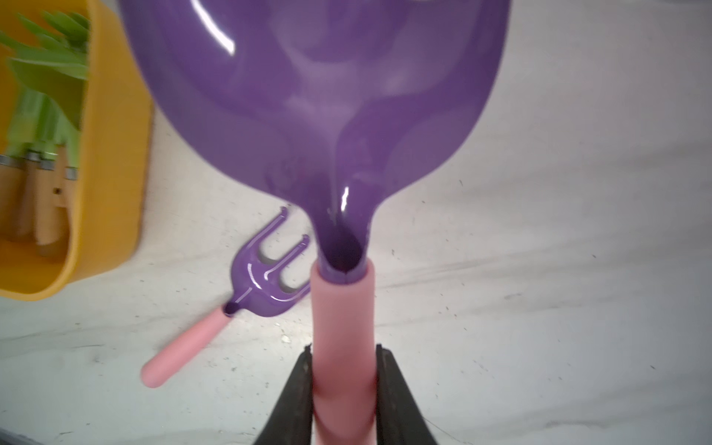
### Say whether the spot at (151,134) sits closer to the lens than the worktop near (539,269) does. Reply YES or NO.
NO

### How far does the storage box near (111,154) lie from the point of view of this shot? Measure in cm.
I'd say 21.3 cm.

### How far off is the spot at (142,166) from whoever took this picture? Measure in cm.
The depth is 24.3 cm.

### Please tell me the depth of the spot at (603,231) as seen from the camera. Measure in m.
It's 0.203 m away.

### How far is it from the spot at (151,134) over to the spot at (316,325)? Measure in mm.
Approximately 270 mm.

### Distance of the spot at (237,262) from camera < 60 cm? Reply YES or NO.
YES

